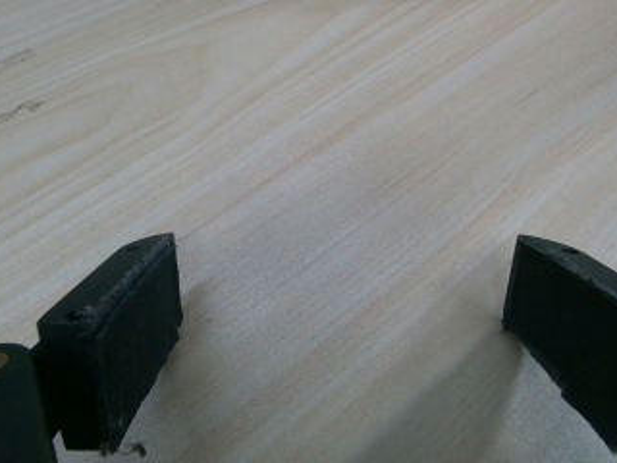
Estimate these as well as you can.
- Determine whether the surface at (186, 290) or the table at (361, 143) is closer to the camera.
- I'd say the surface at (186, 290).
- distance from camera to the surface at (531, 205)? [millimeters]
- 127 millimeters, roughly.
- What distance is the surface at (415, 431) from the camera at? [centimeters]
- Around 9.8 centimeters.
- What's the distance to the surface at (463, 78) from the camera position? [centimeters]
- Close to 15.3 centimeters.
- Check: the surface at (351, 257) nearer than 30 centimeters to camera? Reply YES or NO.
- YES
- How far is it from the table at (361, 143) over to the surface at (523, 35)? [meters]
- Straight line: 0.086 meters.
